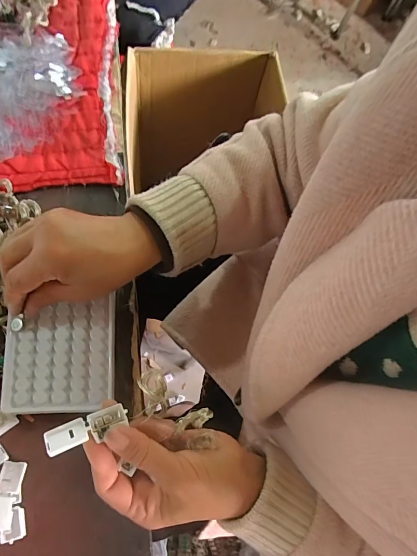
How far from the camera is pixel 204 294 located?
462 mm

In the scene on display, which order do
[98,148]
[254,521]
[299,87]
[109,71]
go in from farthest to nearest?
1. [299,87]
2. [109,71]
3. [98,148]
4. [254,521]

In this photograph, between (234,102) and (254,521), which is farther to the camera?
(234,102)

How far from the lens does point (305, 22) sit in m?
1.853

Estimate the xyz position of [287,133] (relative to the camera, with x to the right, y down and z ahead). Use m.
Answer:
(0.067, -0.119, 0.362)

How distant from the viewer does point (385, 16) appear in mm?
1943

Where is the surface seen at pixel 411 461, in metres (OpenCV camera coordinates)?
(0.109, 0.103, 0.188)

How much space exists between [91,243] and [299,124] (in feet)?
0.663

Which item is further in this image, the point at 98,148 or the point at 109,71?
the point at 109,71

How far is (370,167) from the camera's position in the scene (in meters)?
0.230

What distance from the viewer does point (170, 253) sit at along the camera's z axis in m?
0.313

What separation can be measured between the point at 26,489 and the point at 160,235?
9.88 inches

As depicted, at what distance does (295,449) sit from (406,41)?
0.851ft

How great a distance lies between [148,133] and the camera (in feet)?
3.293

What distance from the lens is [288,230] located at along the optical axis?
0.872 feet

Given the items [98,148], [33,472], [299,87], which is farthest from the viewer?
[299,87]

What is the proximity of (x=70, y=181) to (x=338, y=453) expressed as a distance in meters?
0.376

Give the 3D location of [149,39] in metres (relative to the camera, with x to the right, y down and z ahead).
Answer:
(-0.139, -0.488, 0.886)

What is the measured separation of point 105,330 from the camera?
1.051 feet

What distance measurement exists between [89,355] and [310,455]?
0.203 meters

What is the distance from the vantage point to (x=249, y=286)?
444 mm

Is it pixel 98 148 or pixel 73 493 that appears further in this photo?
pixel 98 148

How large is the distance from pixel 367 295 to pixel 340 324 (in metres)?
0.023
